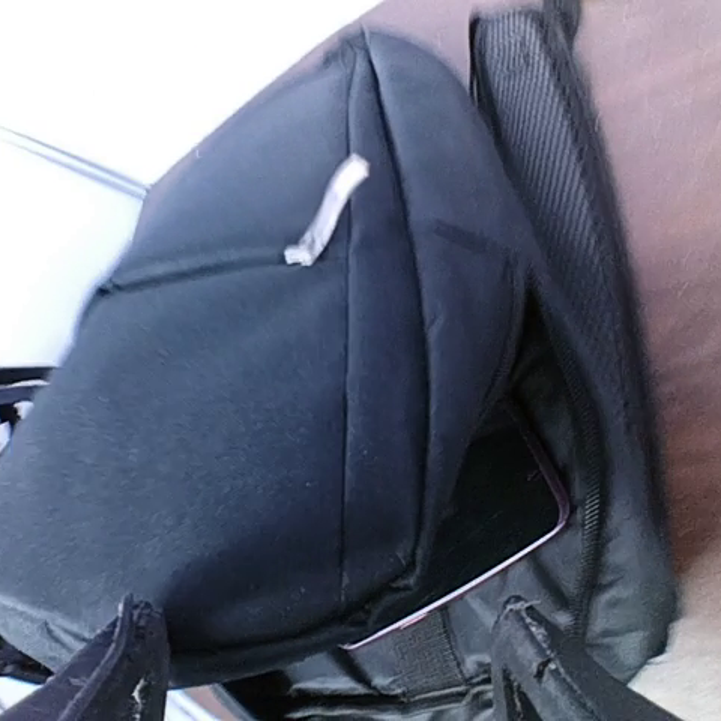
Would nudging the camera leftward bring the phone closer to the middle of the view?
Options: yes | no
no
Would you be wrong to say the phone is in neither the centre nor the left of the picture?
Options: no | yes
no
